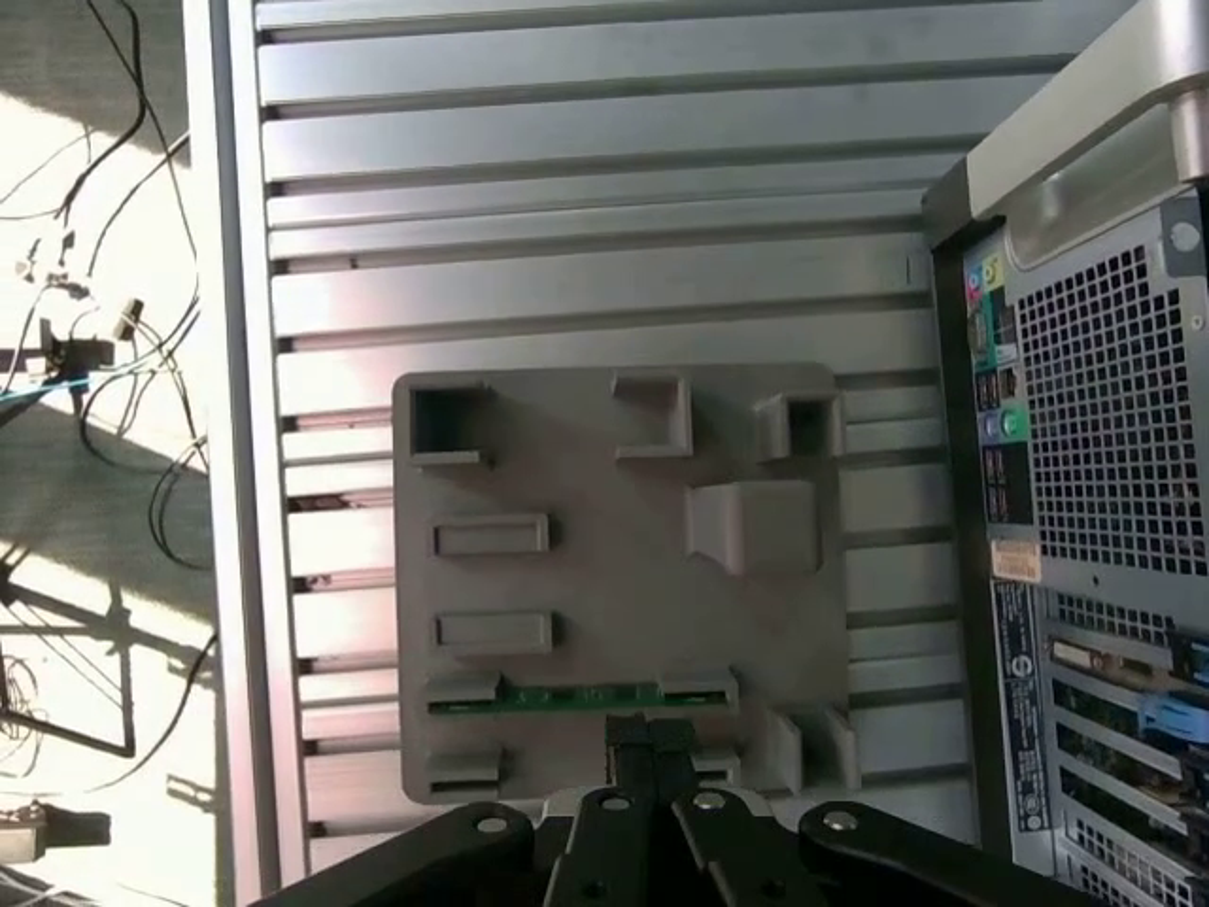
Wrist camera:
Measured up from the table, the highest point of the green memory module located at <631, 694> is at 3 cm.
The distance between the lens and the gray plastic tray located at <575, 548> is 36 cm.
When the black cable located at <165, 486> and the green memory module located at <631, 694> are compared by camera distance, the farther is the black cable.
